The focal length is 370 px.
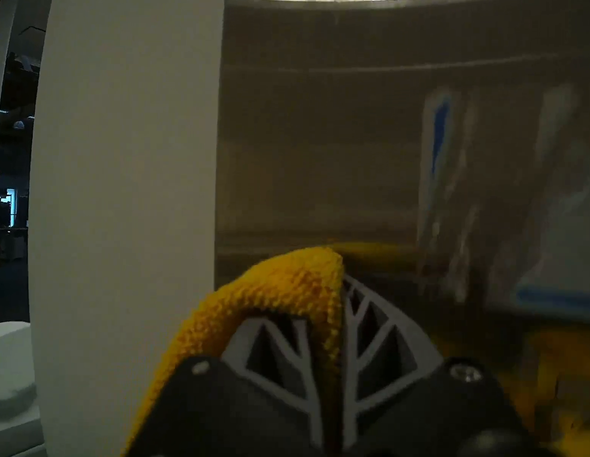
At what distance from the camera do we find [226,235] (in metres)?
0.131

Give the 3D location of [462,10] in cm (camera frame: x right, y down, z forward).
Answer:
(4.3, -5.6, 8.4)

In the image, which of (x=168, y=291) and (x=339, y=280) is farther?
(x=168, y=291)

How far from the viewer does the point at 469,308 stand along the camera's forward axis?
0.292ft

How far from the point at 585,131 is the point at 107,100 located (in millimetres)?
269

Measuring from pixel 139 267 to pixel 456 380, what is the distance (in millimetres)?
203

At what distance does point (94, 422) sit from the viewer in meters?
0.279

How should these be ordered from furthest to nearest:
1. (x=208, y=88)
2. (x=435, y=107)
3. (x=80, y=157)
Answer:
(x=80, y=157) > (x=208, y=88) > (x=435, y=107)

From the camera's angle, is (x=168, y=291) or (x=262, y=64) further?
(x=168, y=291)

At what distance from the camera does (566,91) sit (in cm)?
7.3

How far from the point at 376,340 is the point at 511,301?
34 mm

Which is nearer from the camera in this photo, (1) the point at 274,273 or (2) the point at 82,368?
(1) the point at 274,273

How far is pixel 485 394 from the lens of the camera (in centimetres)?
6.5

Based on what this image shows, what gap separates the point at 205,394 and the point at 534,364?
0.244ft

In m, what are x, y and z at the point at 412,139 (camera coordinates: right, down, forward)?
(0.031, -0.023, 0.093)

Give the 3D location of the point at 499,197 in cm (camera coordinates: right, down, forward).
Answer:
(4.9, -0.7, 8.3)

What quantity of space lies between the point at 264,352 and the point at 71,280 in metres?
0.255

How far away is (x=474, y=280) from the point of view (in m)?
0.088

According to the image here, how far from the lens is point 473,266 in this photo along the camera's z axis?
8.8cm

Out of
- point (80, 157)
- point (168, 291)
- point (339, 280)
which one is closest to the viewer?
point (339, 280)

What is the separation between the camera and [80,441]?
298 mm

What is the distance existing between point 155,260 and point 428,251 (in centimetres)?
17.1

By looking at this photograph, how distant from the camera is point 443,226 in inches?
3.57
